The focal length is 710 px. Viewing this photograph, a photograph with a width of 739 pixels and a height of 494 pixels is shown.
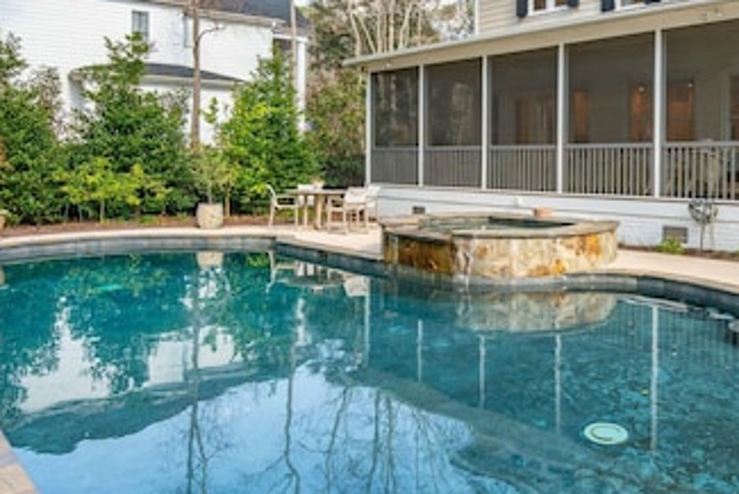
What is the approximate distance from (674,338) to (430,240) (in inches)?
146

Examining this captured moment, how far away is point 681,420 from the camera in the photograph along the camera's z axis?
14.0ft

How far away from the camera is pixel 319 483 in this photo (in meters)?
3.94

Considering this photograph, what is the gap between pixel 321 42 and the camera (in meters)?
25.8

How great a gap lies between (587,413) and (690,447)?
789mm

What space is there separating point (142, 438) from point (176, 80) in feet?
60.2

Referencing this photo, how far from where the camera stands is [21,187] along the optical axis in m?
14.7

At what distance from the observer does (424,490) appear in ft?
12.3

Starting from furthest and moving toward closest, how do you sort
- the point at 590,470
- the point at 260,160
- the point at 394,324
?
the point at 260,160
the point at 394,324
the point at 590,470

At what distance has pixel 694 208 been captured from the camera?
366 inches

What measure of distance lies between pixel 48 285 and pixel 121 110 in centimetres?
589

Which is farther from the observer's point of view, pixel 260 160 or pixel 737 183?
pixel 260 160

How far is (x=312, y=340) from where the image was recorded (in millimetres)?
6895

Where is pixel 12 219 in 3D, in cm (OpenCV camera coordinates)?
(-657, -57, 1499)

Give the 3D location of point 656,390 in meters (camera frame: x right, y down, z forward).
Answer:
(2.05, 1.03, 4.83)

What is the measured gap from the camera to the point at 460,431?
4462 millimetres

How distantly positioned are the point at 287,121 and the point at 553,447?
42.0 feet

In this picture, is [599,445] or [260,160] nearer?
[599,445]

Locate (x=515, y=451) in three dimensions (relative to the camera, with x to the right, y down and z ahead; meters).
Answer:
(0.86, 1.18, 4.08)

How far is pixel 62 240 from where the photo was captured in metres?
12.9

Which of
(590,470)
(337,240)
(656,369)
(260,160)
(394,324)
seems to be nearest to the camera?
(590,470)

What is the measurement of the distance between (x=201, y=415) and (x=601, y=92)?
996 cm

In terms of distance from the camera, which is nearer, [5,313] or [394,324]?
[394,324]
